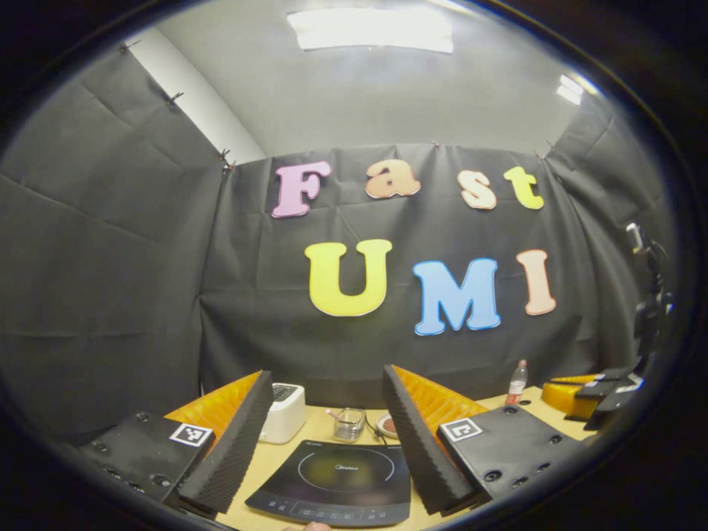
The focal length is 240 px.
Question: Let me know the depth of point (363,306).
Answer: about 89.5 centimetres

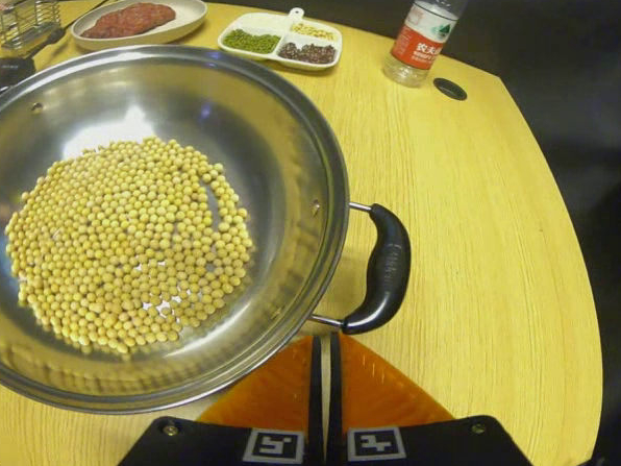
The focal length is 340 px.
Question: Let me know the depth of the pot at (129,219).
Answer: about 19.3 centimetres

